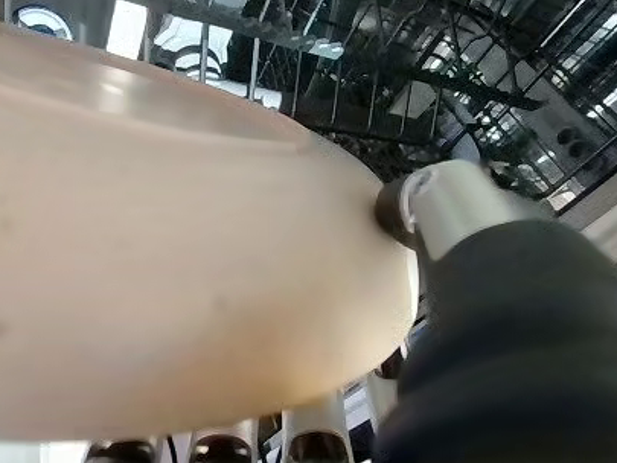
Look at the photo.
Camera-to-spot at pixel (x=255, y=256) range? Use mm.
87 mm
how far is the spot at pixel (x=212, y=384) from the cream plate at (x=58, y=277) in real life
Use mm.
32 mm
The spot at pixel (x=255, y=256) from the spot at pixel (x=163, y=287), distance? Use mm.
18 mm
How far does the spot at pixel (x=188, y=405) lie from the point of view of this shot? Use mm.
79 mm
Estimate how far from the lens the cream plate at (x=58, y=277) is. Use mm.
69 mm
